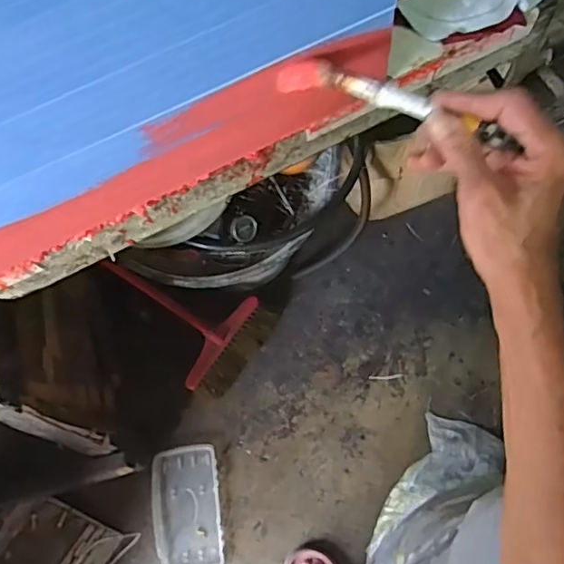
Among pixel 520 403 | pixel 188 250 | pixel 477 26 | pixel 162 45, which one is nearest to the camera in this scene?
pixel 162 45

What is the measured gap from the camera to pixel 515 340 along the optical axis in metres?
0.359

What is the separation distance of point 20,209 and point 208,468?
98.8cm

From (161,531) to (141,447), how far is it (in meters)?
0.321

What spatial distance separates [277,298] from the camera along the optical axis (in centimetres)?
134.1

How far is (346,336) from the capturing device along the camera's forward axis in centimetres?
131.7

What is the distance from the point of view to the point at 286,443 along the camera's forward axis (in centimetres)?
128.0

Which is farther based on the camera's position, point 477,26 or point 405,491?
point 405,491

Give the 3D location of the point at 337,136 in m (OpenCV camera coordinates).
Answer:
(0.051, -0.132, 0.527)

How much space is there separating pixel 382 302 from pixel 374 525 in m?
0.485

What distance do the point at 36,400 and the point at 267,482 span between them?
61.7 cm

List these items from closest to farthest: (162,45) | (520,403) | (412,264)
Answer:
(162,45) → (520,403) → (412,264)

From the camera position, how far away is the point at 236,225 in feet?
3.034

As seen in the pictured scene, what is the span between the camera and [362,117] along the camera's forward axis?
0.522 meters

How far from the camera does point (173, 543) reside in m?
1.255

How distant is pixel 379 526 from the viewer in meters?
1.213

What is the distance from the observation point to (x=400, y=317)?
134.5 cm

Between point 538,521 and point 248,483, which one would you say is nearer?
point 538,521

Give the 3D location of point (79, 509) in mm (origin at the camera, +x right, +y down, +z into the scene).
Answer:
(-434, 487, 1272)

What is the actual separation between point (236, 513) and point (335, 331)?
44.5 cm

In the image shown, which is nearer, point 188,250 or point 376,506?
point 188,250

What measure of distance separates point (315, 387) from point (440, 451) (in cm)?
29.7

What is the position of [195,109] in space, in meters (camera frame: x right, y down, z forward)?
(-0.057, -0.114, 0.387)
